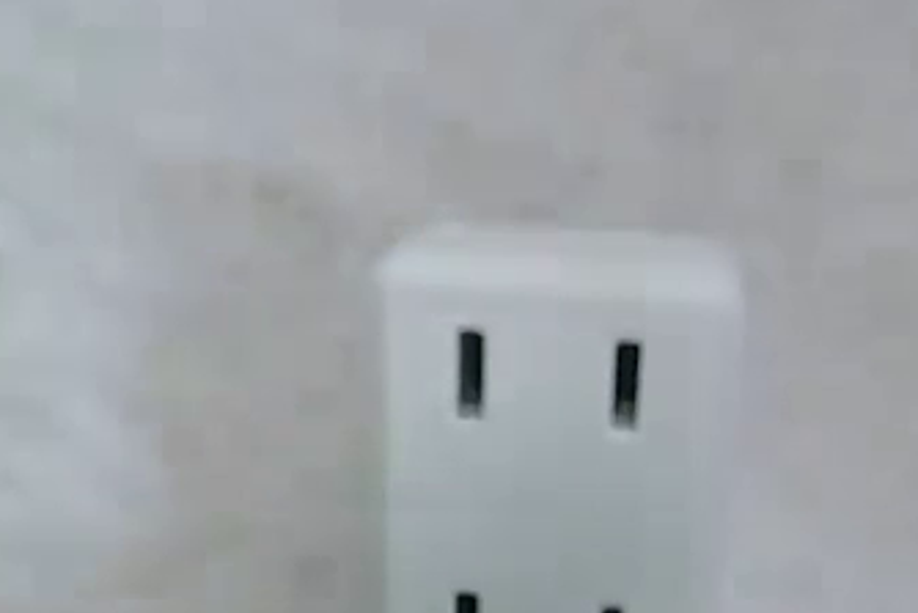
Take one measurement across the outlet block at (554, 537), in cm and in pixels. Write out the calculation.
Real span: about 2.7 cm
Edge pixels: (384, 531), (721, 544)
Apparent span = sqrt((721 - 384)^2 + (544 - 531)^2) = 337 px
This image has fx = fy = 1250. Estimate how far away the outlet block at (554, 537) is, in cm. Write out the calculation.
Distance from the camera = focal length * real span / apparent span = 1250 * 2.7 / 337 = 10.0 cm
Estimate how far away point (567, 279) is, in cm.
9.3
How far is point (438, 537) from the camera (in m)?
0.102
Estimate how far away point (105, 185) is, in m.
0.114
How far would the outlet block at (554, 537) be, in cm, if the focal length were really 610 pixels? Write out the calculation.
Distance from the camera = focal length * real span / apparent span = 610 * 2.7 / 337 = 4.9 cm
